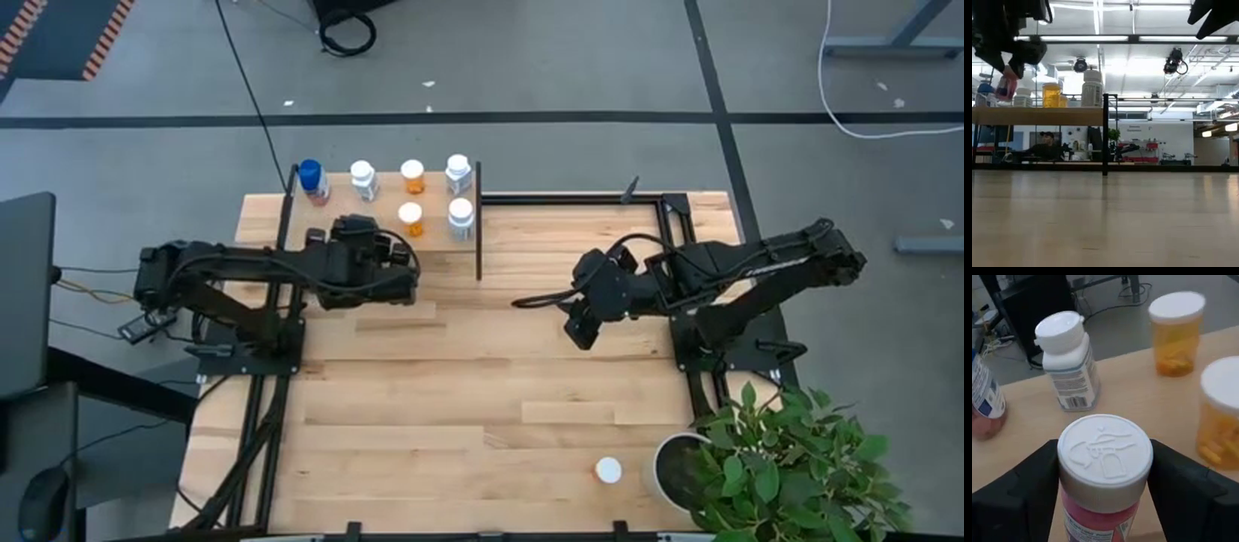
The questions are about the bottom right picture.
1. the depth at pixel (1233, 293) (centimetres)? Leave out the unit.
227
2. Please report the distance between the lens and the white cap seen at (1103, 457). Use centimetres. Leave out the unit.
9
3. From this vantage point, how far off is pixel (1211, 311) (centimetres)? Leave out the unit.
215
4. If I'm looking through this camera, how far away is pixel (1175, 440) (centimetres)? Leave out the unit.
20
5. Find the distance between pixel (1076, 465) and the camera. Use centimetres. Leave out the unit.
9
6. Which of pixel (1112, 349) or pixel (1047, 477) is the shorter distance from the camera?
pixel (1047, 477)
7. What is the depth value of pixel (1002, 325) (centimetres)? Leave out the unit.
274
